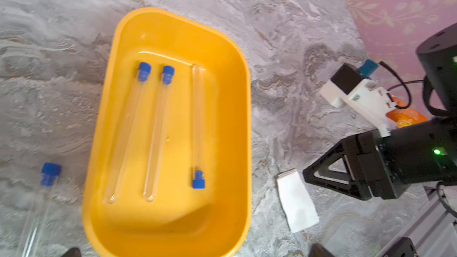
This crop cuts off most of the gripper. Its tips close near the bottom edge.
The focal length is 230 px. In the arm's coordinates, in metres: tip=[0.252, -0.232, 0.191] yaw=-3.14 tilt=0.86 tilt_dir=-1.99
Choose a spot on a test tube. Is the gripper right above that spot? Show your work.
Test tube: at (159, 128)
Going straight down, the gripper lands at: (127, 223)
Gap right in the picture ≈ 0.029 m
Gap up in the picture ≈ 0.103 m
Picture right, in the arm's axes = (cos(yaw), sin(yaw)) = (cos(-3.14), sin(-3.14)) = (-1.000, -0.002)
Picture up, in the arm's axes = (-sin(yaw), cos(yaw)) = (0.002, -1.000)
Move = gap right · picture right + gap up · picture up = 0.029 · (-1.000, -0.002) + 0.103 · (0.002, -1.000) = (-0.029, -0.103) m
Target = tip + move = (0.252, -0.232) + (-0.029, -0.103) = (0.223, -0.335) m
Length of the move = √((-0.029)² + (-0.103)²) = 0.107 m
Lined up (within 0.02 m)? 0.107 ≥ 0.02, so no
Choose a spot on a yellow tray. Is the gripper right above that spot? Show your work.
Yellow tray: at (186, 230)
Going straight down, the gripper lands at: (127, 223)
Gap right in the picture ≈ 0.068 m
Gap up in the picture ≈ -0.009 m
Picture right, in the arm's axes = (cos(yaw), sin(yaw)) = (cos(-3.14), sin(-3.14)) = (-1.000, -0.002)
Picture up, in the arm's axes = (-sin(yaw), cos(yaw)) = (0.002, -1.000)
Move = gap right · picture right + gap up · picture up = 0.068 · (-1.000, -0.002) + (-0.009) · (0.002, -1.000) = (-0.068, 0.009) m
Target = tip + move = (0.252, -0.232) + (-0.068, 0.009) = (0.184, -0.223) m
Length of the move = √((-0.068)² + 0.009²) = 0.069 m
Lined up (within 0.02 m)? 0.069 ≥ 0.02, so no
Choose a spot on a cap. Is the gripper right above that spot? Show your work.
Cap: at (168, 71)
Going straight down, the gripper lands at: (127, 223)
Gap right in the picture ≈ 0.035 m
Gap up in the picture ≈ 0.172 m
Picture right, in the arm's axes = (cos(yaw), sin(yaw)) = (cos(-3.14), sin(-3.14)) = (-1.000, -0.002)
Picture up, in the arm's axes = (-sin(yaw), cos(yaw)) = (0.002, -1.000)
Move = gap right · picture right + gap up · picture up = 0.035 · (-1.000, -0.002) + 0.172 · (0.002, -1.000) = (-0.035, -0.172) m
Target = tip + move = (0.252, -0.232) + (-0.035, -0.172) = (0.217, -0.404) m
Length of the move = √((-0.035)² + (-0.172)²) = 0.176 m
Lined up (within 0.02 m)? 0.176 ≥ 0.02, so no
